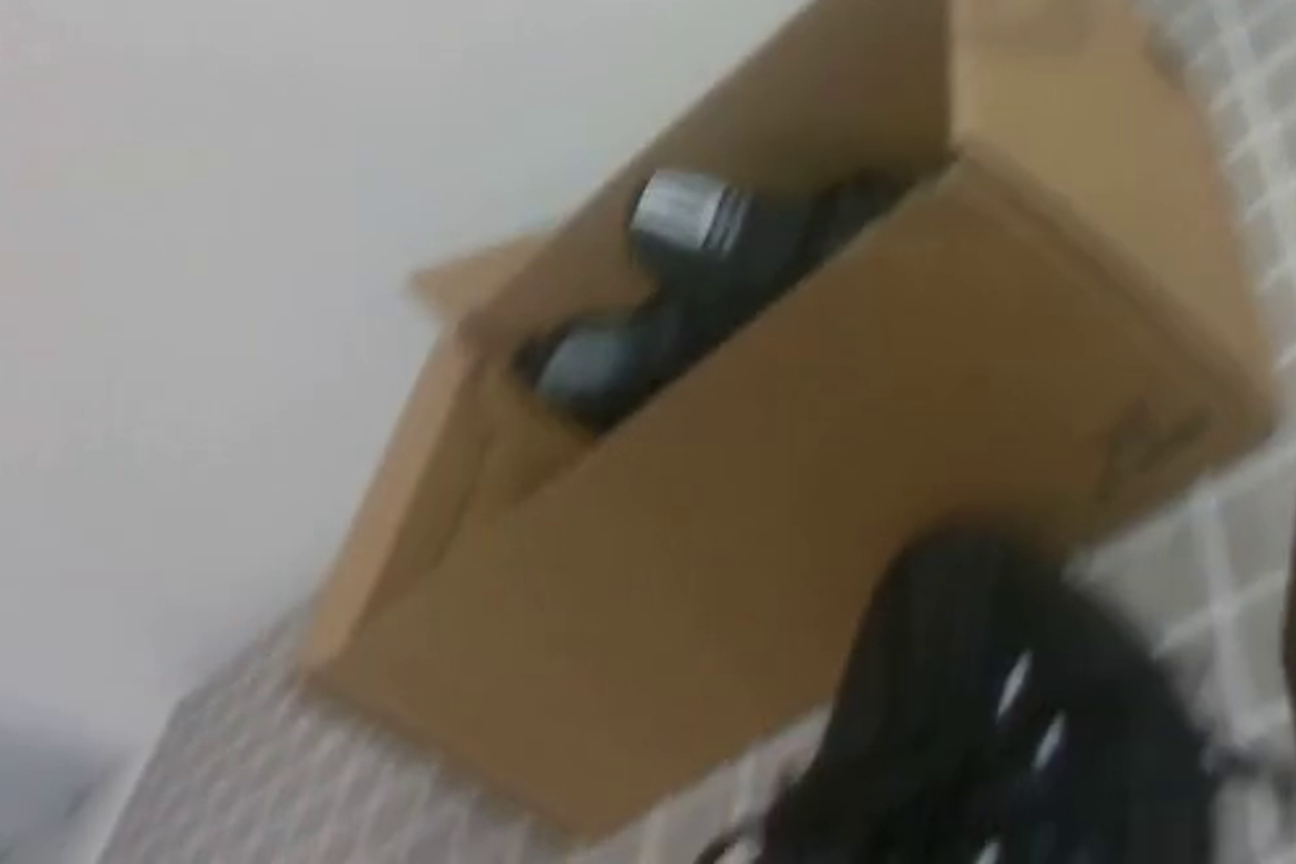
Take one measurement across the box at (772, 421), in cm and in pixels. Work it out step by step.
True size ~ 35.8 cm
Endpoints: (431, 753), (1163, 43)
Size in the image = sqrt((1163 - 431)**2 + (753 - 43)**2) = 1020 px
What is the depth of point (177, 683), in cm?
110.8
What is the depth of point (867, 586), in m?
0.480
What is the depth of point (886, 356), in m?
0.424
